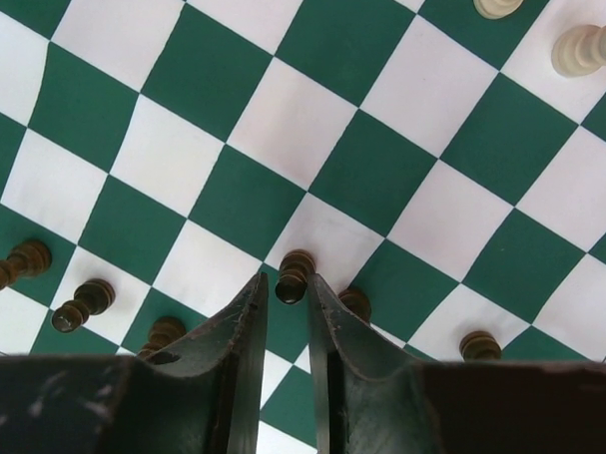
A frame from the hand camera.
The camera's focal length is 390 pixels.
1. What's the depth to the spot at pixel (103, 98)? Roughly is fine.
0.15 metres.
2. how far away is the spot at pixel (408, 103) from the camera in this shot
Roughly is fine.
0.15 metres.
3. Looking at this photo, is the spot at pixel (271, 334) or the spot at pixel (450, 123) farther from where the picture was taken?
The spot at pixel (271, 334).
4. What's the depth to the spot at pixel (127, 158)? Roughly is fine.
0.16 metres.
